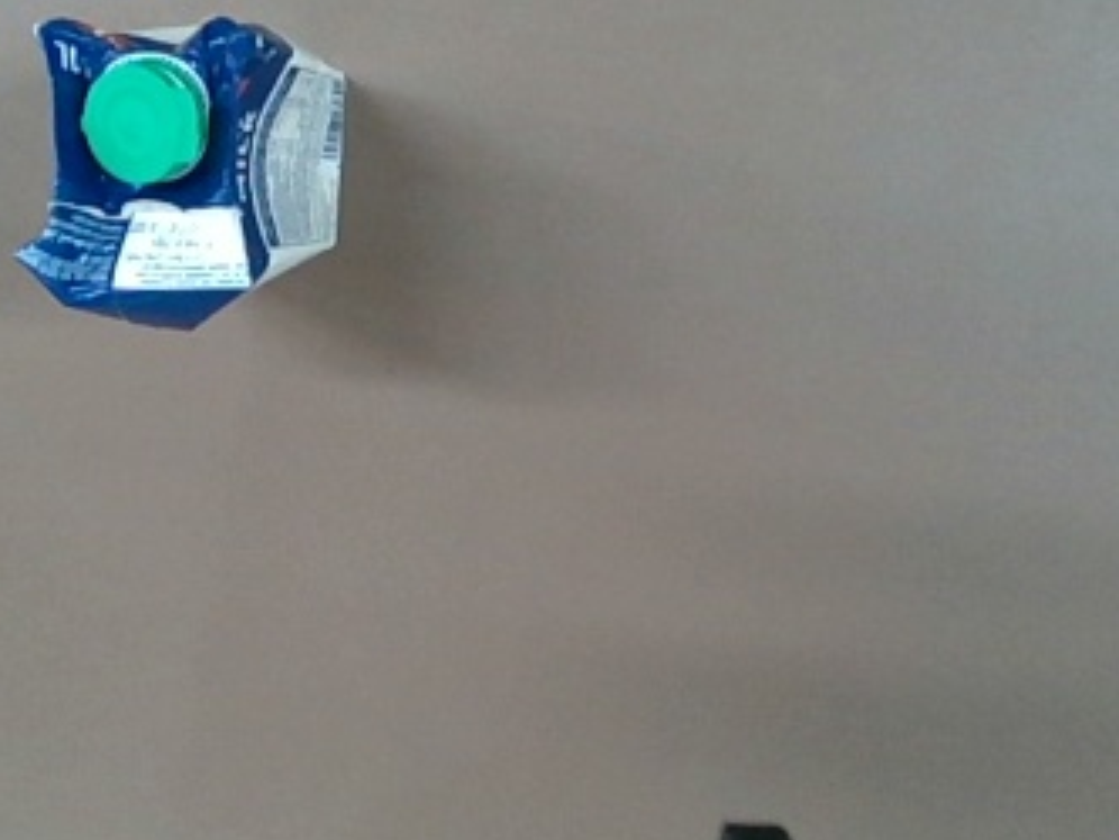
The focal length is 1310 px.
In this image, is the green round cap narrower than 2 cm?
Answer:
No
